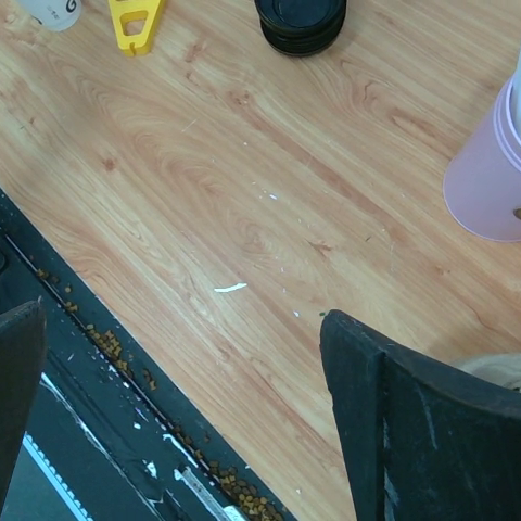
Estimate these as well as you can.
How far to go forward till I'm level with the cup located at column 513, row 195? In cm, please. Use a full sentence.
Moving straight along its axis, the tool tip reaches the level of the cup located at column 513, row 195 after 17.6 centimeters.
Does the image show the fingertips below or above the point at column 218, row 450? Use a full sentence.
In the image, the fingertips are above the point at column 218, row 450.
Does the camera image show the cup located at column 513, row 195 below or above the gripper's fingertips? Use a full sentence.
In the camera image, the cup located at column 513, row 195 is above the gripper's fingertips.
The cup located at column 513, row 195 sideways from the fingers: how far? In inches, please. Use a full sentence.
Centering the tool tip on the cup located at column 513, row 195 calls for a sideways translation of 9.4 inches right.
